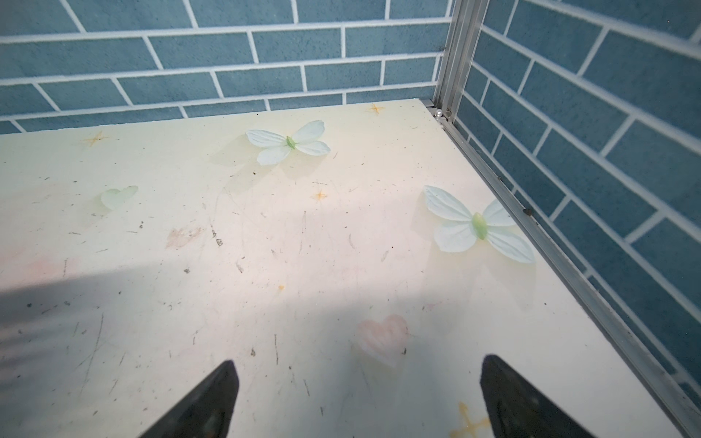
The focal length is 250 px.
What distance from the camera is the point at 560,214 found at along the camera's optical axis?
10.88 inches

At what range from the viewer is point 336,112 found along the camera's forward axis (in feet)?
1.22

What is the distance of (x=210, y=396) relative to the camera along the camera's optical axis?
0.253 feet

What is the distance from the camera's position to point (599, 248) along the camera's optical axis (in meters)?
0.24

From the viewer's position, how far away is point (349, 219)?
0.24 metres

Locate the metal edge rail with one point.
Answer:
[549,247]

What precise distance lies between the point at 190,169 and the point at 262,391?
0.797 ft

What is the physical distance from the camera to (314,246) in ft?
0.72

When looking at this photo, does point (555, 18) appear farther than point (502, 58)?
No

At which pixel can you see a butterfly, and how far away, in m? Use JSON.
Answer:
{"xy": [477, 228], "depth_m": 0.238}

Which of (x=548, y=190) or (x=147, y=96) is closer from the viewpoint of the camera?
(x=548, y=190)

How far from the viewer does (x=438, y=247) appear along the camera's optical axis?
0.22 meters

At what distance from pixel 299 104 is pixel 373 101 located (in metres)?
0.12

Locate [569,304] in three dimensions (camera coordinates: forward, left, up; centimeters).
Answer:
(19.2, -17.0, -5.8)

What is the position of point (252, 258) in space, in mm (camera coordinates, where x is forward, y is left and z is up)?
(211, 85, -27)

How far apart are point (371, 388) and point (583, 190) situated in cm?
27.2

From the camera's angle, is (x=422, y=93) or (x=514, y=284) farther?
(x=422, y=93)

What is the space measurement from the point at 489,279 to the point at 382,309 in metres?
0.10

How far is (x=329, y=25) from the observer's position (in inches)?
12.91

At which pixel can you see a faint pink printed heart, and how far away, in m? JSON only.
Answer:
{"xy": [383, 337], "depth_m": 0.173}
